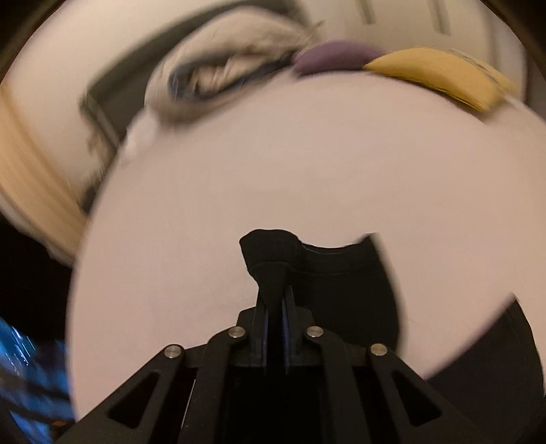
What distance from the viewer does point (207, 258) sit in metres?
0.29

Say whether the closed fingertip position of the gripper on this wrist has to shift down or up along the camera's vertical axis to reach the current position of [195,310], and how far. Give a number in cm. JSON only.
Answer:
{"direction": "down", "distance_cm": 5.7}

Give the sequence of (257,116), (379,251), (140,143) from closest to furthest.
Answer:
(379,251), (257,116), (140,143)

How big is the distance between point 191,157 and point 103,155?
5.786 ft

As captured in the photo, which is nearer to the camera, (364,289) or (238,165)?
(364,289)

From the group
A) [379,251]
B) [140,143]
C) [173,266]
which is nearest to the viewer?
[379,251]

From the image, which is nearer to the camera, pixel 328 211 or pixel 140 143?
pixel 328 211

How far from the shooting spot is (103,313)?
1.030 feet

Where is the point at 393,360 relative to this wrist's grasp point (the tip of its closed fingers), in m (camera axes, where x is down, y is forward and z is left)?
(0.006, -0.074, -0.040)

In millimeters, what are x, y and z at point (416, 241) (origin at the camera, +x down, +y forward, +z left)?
(5, 198, -159)

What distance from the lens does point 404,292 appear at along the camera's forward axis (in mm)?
176

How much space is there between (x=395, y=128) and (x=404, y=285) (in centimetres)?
30.6

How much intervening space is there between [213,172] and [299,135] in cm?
19.6

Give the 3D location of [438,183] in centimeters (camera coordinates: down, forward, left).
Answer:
(-7.6, 22.3, -23.1)

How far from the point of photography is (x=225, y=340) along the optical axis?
0.07 meters

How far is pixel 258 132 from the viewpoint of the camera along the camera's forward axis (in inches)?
18.46

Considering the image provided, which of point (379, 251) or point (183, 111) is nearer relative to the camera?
point (379, 251)

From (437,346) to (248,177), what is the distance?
0.37 metres

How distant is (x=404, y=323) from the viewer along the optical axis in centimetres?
15.9

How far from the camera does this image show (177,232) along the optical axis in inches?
13.96

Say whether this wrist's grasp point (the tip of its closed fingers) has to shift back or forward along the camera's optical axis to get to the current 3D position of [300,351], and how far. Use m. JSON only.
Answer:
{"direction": "back", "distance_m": 0.061}

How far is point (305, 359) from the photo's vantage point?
0.07 metres

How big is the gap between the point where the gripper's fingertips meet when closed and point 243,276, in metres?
0.13

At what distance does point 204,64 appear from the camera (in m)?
0.64

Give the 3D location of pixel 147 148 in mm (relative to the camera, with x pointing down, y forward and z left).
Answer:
(-459, 882, 651)

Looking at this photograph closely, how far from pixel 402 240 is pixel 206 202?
0.32 metres

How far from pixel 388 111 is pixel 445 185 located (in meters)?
0.25
